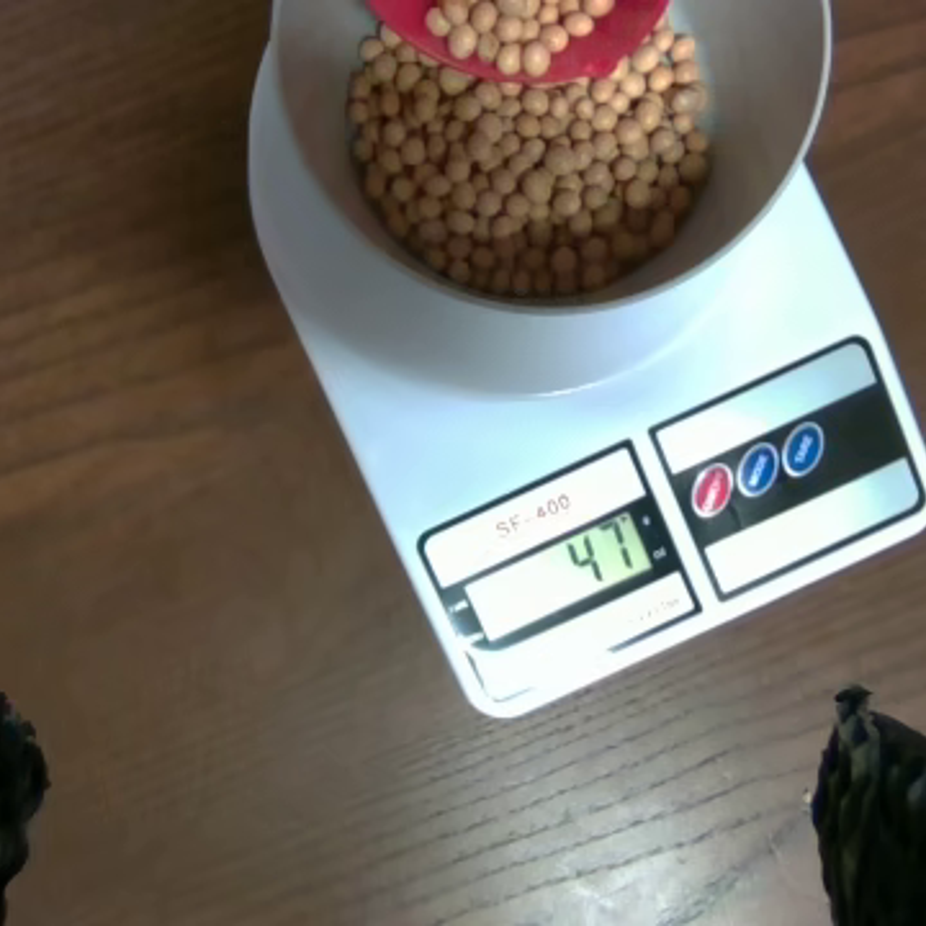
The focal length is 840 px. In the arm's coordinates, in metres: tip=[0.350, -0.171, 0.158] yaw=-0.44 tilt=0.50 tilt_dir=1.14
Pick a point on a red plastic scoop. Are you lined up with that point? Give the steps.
Red plastic scoop: at (590, 63)
Going straight down, the gripper lands at: (434, 606)
Offset right in the image ≈ 0.032 m
Offset up in the image ≈ 0.122 m
Image right, in the arm's axes = (cos(yaw), sin(yaw)) = (cos(-0.44), sin(-0.44)) = (0.905, -0.426)
Image up, in the arm's axes = (-sin(yaw), cos(yaw)) = (0.426, 0.905)
Move = offset right × image right + offset up × image up = 0.032 × (0.905, -0.426) + 0.122 × (0.426, 0.905) = (0.081, 0.097) m
Goal = tip + move = (0.350, -0.171) + (0.081, 0.097) = (0.431, -0.074) m
Length of the move = √(0.081² + 0.097²) = 0.126 m
Lined up (within 0.02 m)? 0.126 ≥ 0.02, so no
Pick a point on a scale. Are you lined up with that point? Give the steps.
Scale: at (641, 461)
Going straight down, the gripper lands at: (434, 606)
Offset right in the image ≈ 0.059 m
Offset up in the image ≈ 0.042 m
Image right, in the arm's axes = (cos(yaw), sin(yaw)) = (cos(-0.44), sin(-0.44)) = (0.905, -0.426)
Image up, in the arm's axes = (-sin(yaw), cos(yaw)) = (0.426, 0.905)
Move = offset right × image right + offset up × image up = 0.059 × (0.905, -0.426) + 0.042 × (0.426, 0.905) = (0.071, 0.013) m
Goal = tip + move = (0.350, -0.171) + (0.071, 0.013) = (0.421, -0.158) m
Length of the move = √(0.071² + 0.013²) = 0.072 m
Lined up (within 0.02 m)? 0.072 ≥ 0.02, so no
